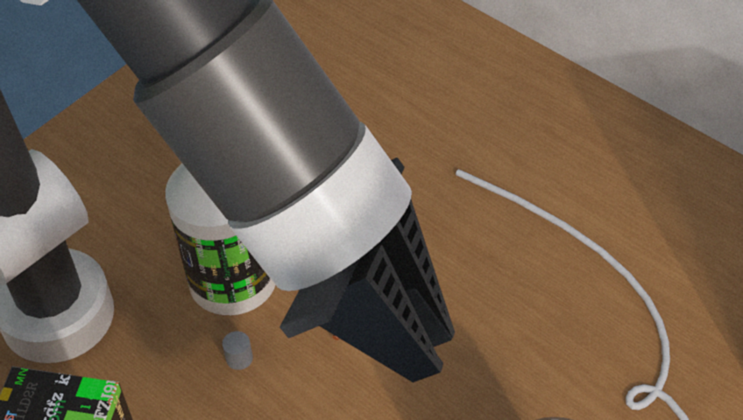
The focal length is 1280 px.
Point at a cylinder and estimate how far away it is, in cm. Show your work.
Location: (237, 350)
Edges: (233, 331), (242, 368)
Apparent size = √((242 - 233)² + (368 - 331)²) = 38 px
Real size ≈ 2.6 cm
Distance from the camera = focal length · real size / apparent size = 1280 · 2.6 / 38 = 87.6 cm
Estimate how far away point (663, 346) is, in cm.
88.9
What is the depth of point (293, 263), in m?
0.449
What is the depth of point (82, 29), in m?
2.001
